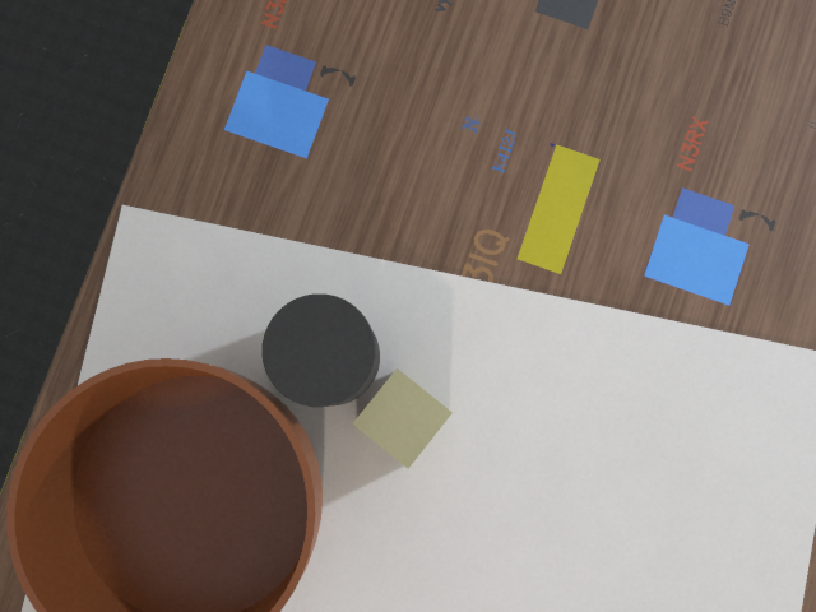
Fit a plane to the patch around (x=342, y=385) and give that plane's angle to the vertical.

90 deg.

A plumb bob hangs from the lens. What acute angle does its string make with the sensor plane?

84 deg.

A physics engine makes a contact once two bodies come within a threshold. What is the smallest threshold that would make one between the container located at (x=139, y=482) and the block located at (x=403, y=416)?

21 millimetres.

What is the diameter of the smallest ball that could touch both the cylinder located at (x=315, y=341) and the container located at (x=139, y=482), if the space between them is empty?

5 millimetres.

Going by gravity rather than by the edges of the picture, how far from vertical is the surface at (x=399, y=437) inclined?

90 deg.

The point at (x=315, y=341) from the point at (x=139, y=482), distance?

122 millimetres.

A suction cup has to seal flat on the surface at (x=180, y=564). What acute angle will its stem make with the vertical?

0 deg.

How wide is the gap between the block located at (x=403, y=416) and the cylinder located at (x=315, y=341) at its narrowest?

5 millimetres.

